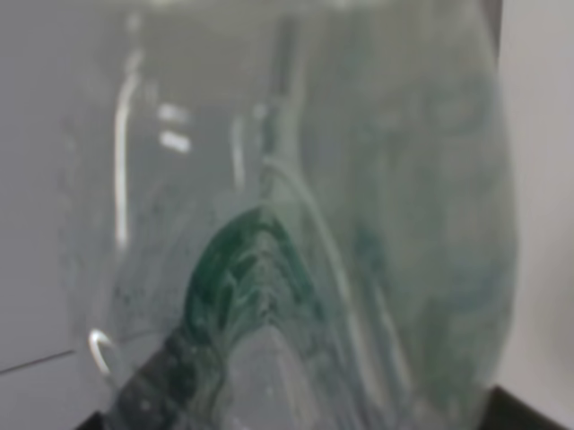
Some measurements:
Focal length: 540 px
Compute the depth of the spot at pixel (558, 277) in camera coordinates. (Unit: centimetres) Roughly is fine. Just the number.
32
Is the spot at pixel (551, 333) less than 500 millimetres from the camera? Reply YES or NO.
YES
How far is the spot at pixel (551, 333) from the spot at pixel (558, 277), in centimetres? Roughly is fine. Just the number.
4
